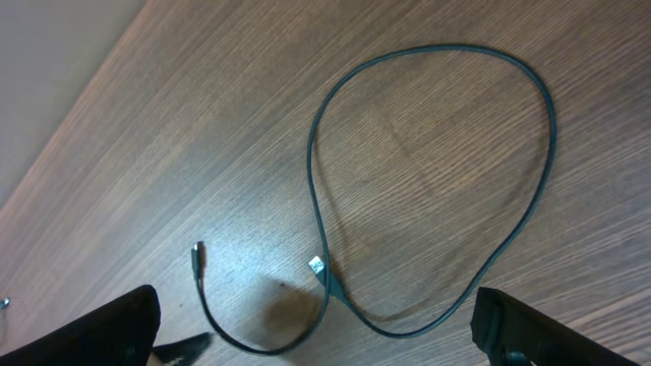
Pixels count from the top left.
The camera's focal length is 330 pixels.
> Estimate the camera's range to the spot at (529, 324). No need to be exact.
~0.07 m
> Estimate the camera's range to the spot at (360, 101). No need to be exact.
~0.29 m
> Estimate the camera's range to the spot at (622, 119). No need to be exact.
~0.22 m
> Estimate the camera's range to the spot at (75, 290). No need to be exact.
~0.46 m
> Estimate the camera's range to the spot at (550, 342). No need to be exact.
~0.07 m
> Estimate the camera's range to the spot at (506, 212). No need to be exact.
~0.25 m
